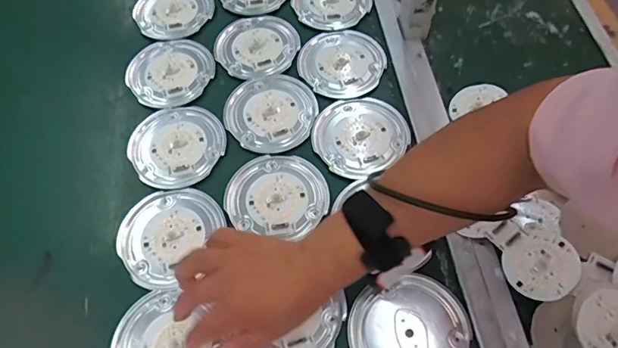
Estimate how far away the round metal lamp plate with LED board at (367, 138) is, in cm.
51.3
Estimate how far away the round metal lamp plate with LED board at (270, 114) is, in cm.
53.0
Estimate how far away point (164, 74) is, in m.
0.546
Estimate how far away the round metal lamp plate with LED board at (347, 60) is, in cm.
55.9
